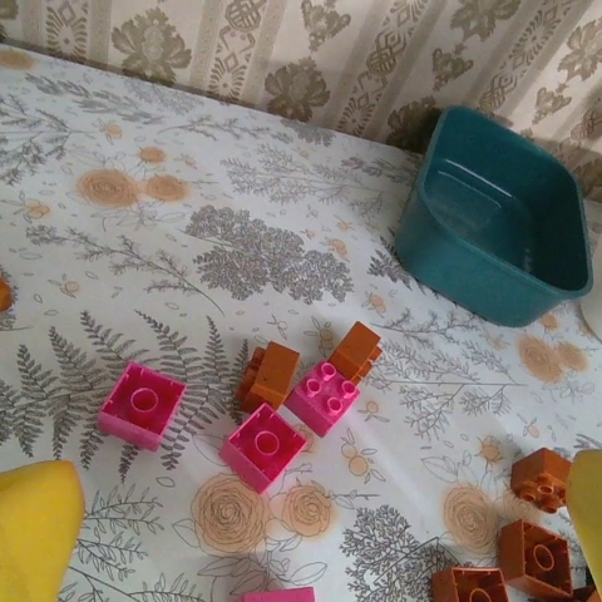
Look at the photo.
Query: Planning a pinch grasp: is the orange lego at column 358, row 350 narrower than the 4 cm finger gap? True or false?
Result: True
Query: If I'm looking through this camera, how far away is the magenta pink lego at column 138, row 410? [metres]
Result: Somewhere near 0.237 m.
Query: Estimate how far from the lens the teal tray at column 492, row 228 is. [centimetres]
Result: The teal tray at column 492, row 228 sits about 51.6 cm away.
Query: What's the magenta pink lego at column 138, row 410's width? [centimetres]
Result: roughly 3.2 cm
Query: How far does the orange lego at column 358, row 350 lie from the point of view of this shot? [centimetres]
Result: I'd say 30.0 cm.
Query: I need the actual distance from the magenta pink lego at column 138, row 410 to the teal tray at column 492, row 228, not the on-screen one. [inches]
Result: Somewhere around 16.2 in.
